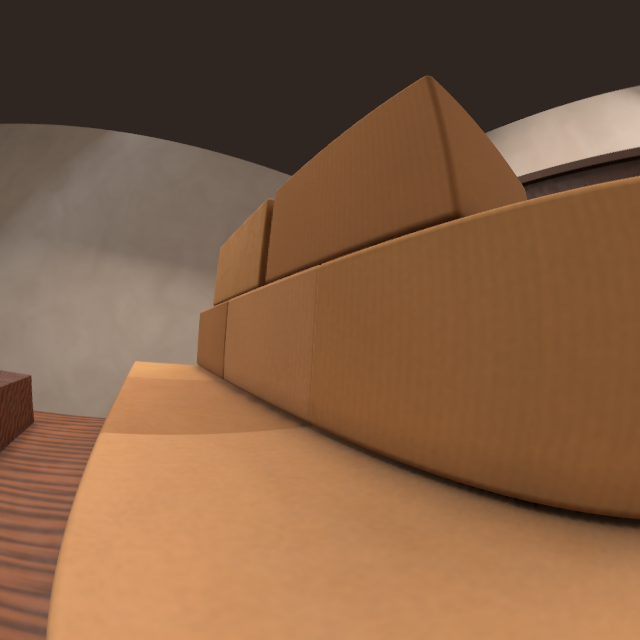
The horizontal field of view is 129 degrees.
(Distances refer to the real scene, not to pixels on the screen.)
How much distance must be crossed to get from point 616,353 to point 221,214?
2.721 meters

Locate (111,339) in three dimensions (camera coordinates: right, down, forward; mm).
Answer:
(-1650, 154, 1817)

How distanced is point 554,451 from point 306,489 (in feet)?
0.535

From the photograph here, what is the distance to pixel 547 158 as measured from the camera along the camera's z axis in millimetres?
1335

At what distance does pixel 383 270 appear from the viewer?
24.9 cm

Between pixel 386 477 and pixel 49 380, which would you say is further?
pixel 49 380

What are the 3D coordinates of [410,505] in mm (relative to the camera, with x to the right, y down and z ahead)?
(58, 119, 149)

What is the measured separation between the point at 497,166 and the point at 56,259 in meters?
2.679

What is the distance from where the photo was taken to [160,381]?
1.784 feet

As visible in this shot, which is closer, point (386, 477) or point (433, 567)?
point (433, 567)

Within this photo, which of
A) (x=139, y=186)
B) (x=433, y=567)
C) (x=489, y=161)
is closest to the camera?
(x=433, y=567)

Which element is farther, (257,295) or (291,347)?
(257,295)

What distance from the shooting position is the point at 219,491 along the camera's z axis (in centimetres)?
15.5

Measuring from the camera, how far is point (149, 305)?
6.606 feet

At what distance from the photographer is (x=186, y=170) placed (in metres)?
2.184

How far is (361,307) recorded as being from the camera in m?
0.269

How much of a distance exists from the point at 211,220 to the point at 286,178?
998 mm

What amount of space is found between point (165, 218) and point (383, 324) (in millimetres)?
2476

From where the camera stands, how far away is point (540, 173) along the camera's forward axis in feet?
3.291

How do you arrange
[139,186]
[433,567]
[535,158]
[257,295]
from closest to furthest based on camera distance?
[433,567]
[257,295]
[535,158]
[139,186]

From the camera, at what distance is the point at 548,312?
128mm

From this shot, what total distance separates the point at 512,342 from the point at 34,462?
87.3 centimetres

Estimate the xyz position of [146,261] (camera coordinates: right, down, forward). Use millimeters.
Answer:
(-1432, -483, 2002)
